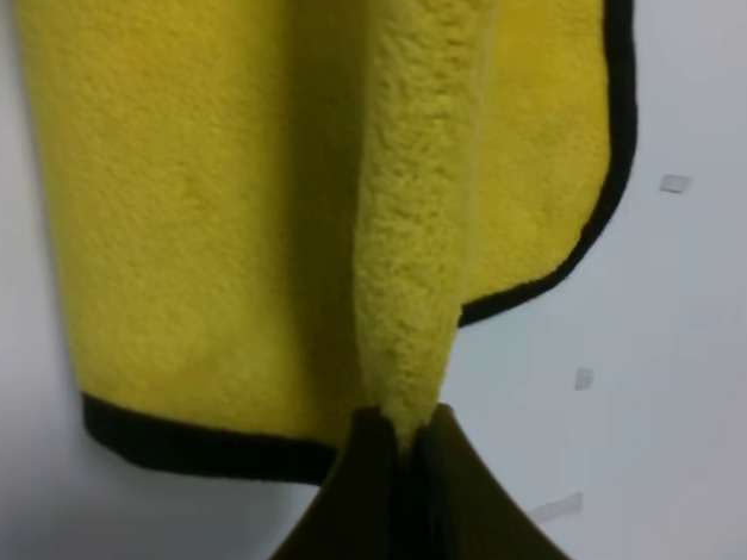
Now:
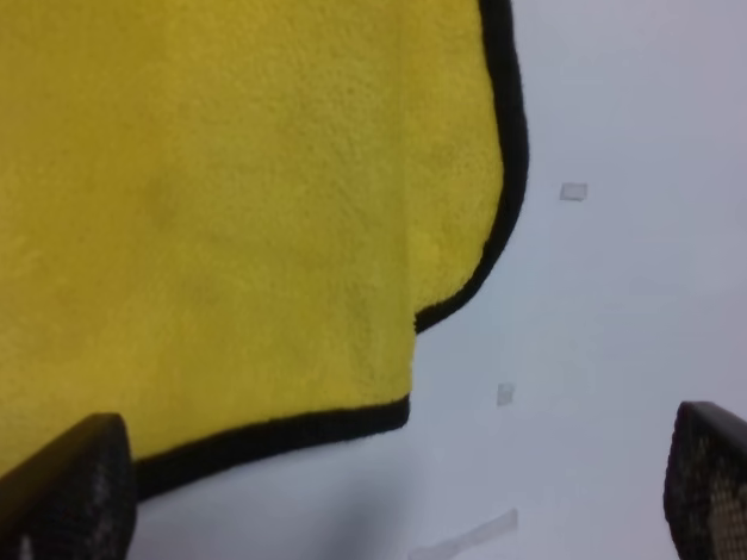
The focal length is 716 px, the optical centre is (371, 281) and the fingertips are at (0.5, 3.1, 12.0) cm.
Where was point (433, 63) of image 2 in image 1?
[552, 44]
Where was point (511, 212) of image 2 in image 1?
[613, 197]
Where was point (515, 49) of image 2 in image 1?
[632, 37]
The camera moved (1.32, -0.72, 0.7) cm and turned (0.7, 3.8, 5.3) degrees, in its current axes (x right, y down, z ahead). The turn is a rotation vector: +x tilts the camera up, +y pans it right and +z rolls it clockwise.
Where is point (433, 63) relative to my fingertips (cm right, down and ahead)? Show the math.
Match in image 1: (552, 44)
Lens distortion: small
Corrected for the turn = (552, 44) rotated by (-0.7, -3.8, -5.3) degrees = (480, 44)
Disparity in x = 480 - 433 = 47 px
Pixels from centre = 480 - 371 = 109 px
Depth = (focal length · move right - pixels from centre · move ahead) / disparity = (716 · 1.32 - 109 · 0.7) / 47 = (945.12 - 76.3) / 47 = 868.82 / 47 = 18.5 cm
Right of the camera = (x - centre x) · depth / focal length = (433 - 371) · 18.5 / 716 = 1.6 cm
Down from the camera = (y - centre y) · depth / focal length = (63 - 281) · 18.5 / 716 = -5.6 cm
Offset = (right, down, depth) - fingertips = (1.6, -5.6, 18.5) - (0.5, 3.1, 12.0) = (1.1, -8.7, 6.5) cm
Between the fingers? no
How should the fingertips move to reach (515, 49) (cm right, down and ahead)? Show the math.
Match in image 1: (632, 37)
Lens distortion: small
Corrected for the turn = (632, 37) rotated by (-0.7, -3.8, -5.3) degrees = (556, 31)
Disparity in x = 556 - 515 = 41 px
Pixels from centre = 556 - 371 = 185 px
Depth = (focal length · move right - pixels from centre · move ahead) / disparity = (716 · 1.32 - 185 · 0.7) / 41 = (945.12 - 129.5) / 41 = 815.62 / 41 = 19.9 cm
Right of the camera = (x - centre x) · depth / focal length = (515 - 371) · 19.9 / 716 = 4.0 cm
Down from the camera = (y - centre y) · depth / focal length = (49 - 281) · 19.9 / 716 = -6.4 cm
Offset = (right, down, depth) - fingertips = (4.0, -6.4, 19.9) - (0.5, 3.1, 12.0) = (3.5, -9.5, 7.9) cm
Between the fingers? no
